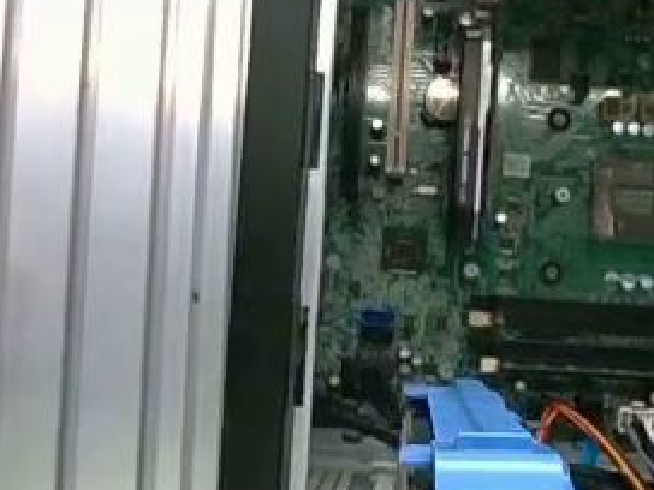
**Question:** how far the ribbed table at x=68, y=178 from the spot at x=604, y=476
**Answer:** Approximately 29.6 centimeters

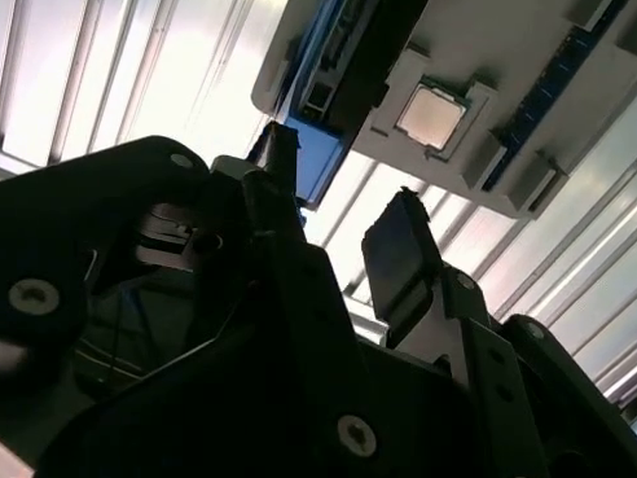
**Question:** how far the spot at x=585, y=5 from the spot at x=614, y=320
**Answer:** Approximately 26.2 centimeters

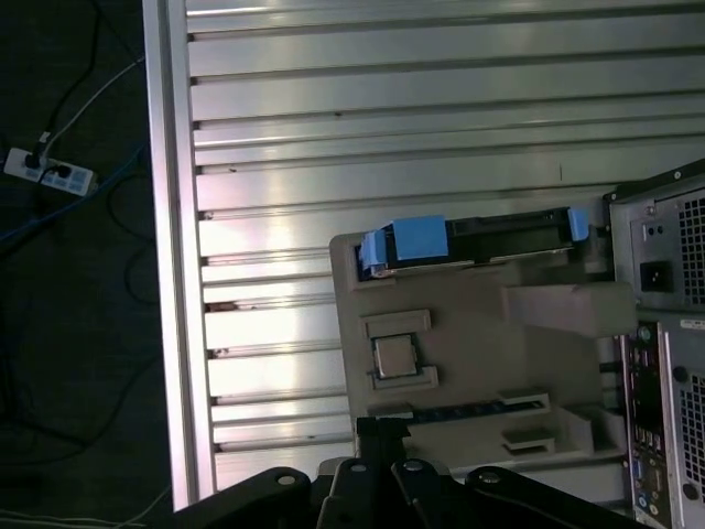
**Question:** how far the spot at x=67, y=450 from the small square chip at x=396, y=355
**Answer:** Approximately 121.6 centimeters

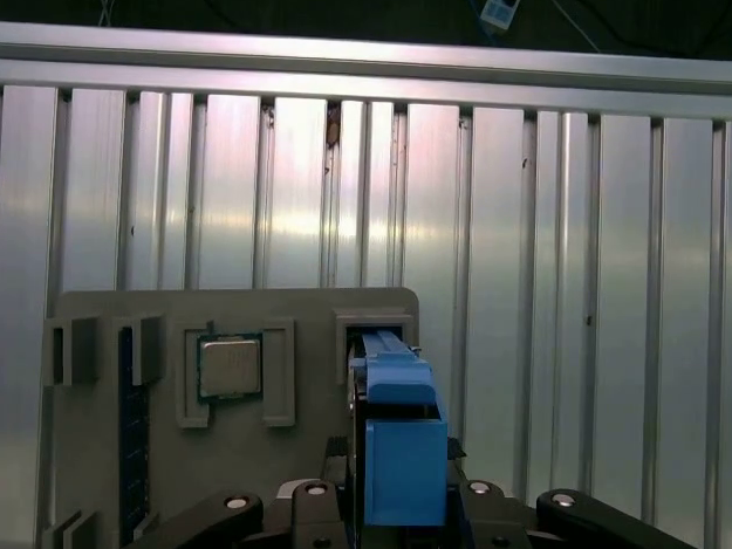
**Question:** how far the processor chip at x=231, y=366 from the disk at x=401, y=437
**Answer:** Approximately 16.3 centimeters

